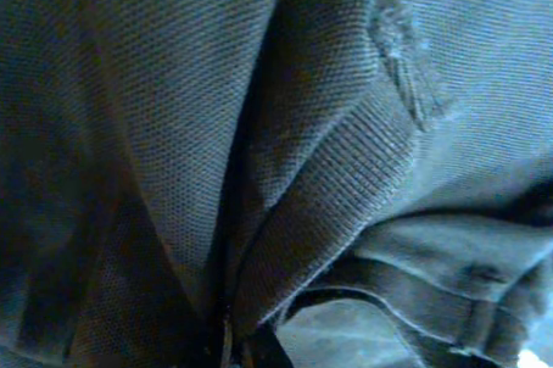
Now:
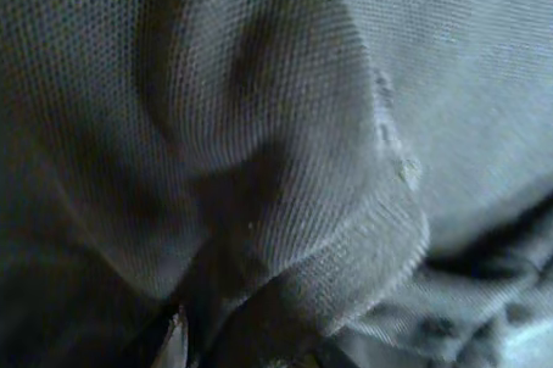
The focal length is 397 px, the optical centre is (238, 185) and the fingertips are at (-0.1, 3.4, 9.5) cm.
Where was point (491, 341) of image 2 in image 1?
[536, 286]
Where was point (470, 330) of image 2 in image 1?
[516, 276]
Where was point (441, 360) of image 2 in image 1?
[485, 301]
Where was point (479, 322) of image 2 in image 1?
[525, 268]
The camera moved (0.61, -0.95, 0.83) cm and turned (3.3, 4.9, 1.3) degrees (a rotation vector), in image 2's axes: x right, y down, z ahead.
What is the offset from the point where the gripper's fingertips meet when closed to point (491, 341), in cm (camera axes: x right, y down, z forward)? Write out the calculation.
Same point in image 1: (536, 286)
Lens distortion: small
Without the rotation = (536, 286) rotated by (-3.3, -4.9, -1.3) degrees = (492, 298)
Shift in y = 298 − 341 = -43 px
Pixels from centre = 298 − 185 = 113 px
Depth = (focal length × move down − pixels from centre × move ahead) ÷ shift = (397 × (-0.95) − 113 × 0.83) ÷ (-43) = (-377.15 − 93.79) ÷ (-43) = -470.94 ÷ (-43) = 11.0 cm
Right of the camera = (x − centre x) × depth ÷ focal length = (491 − 238) × 11.0 ÷ 397 = 7.0 cm
Down from the camera = (y − centre y) × depth ÷ focal length = (341 − 185) × 11.0 ÷ 397 = 4.3 cm
Offset = (right, down, depth) − fingertips = (7.0, 4.3, 11.0) − (-0.1, 3.4, 9.5) = (7.1, 0.9, 1.5) cm
Would closing now pinch that exact spot? no
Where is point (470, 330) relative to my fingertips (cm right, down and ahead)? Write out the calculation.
Same point in image 1: (516, 276)
Lens distortion: small
Without the rotation = (516, 276) rotated by (-3.3, -4.9, -1.3) degrees = (474, 289)
Shift in y = 289 − 330 = -41 px
Pixels from centre = 289 − 185 = 104 px
Depth = (focal length × move down − pixels from centre × move ahead) ÷ shift = (397 × (-0.95) − 104 × 0.83) ÷ (-41) = (-377.15 − 86.32) ÷ (-41) = -463.47 ÷ (-41) = 11.3 cm
Right of the camera = (x − centre x) × depth ÷ focal length = (470 − 238) × 11.3 ÷ 397 = 6.6 cm
Down from the camera = (y − centre y) × depth ÷ focal length = (330 − 185) × 11.3 ÷ 397 = 4.1 cm
Offset = (right, down, depth) − fingertips = (6.6, 4.1, 11.3) − (-0.1, 3.4, 9.5) = (6.7, 0.7, 1.8) cm
Would closing now pinch that exact spot? no
